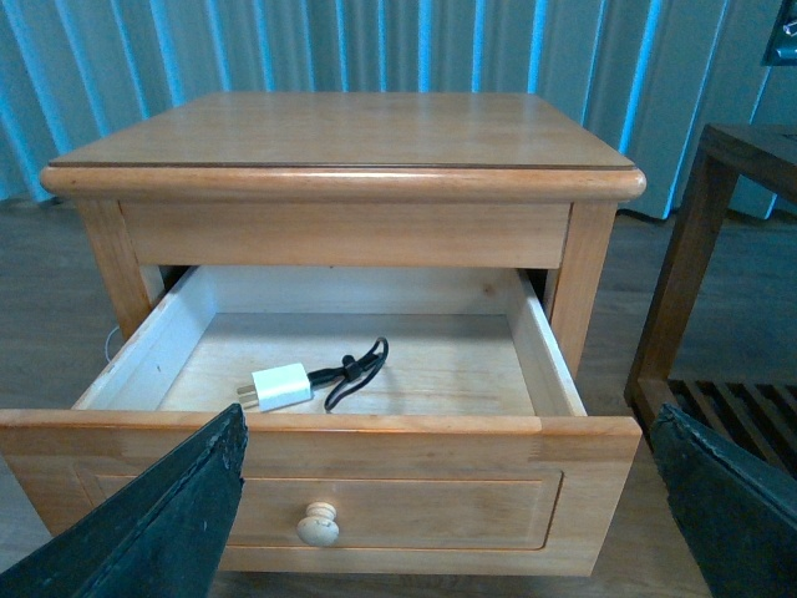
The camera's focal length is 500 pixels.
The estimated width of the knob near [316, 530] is 1 in.
